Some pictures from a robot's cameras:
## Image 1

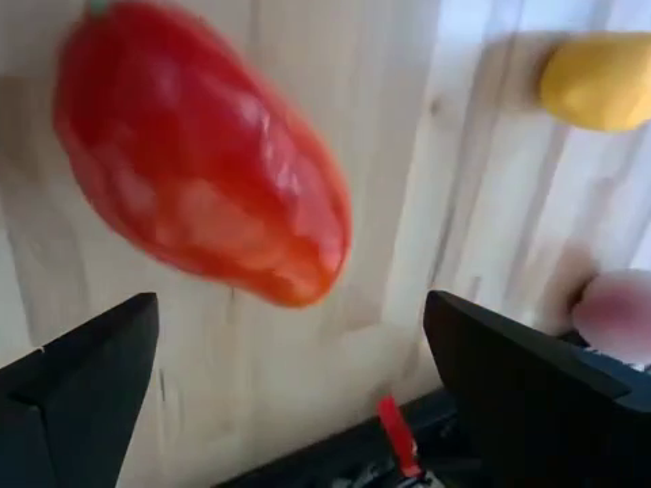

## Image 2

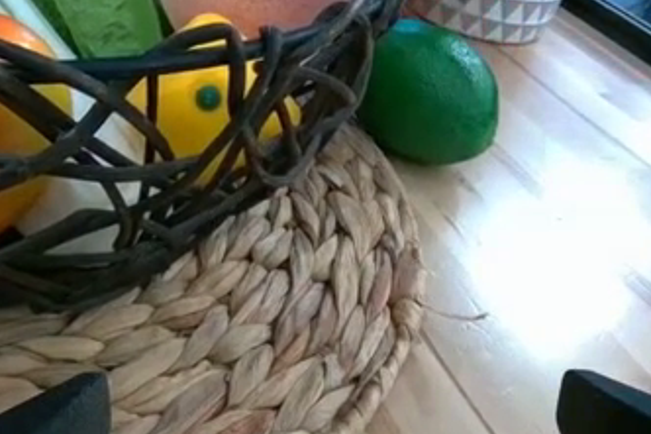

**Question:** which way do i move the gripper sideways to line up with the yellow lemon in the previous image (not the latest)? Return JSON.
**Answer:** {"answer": "right"}

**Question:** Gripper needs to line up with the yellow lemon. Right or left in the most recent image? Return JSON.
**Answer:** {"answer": "left"}

